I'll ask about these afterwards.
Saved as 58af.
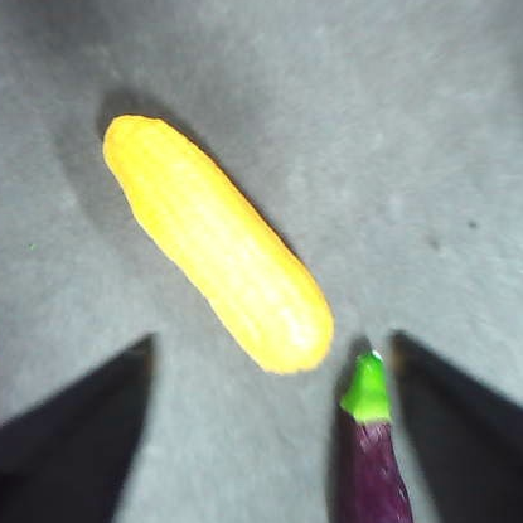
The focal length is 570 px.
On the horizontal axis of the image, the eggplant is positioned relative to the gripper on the right.
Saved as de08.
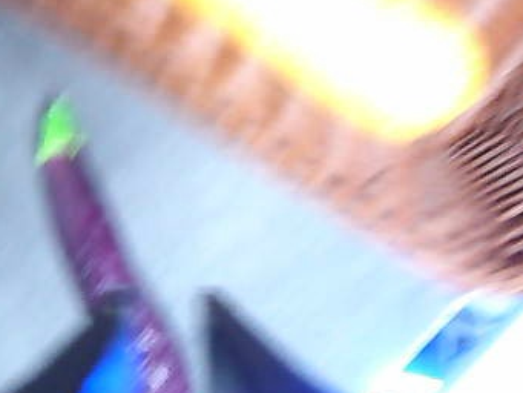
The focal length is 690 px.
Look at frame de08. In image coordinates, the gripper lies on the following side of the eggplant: right.
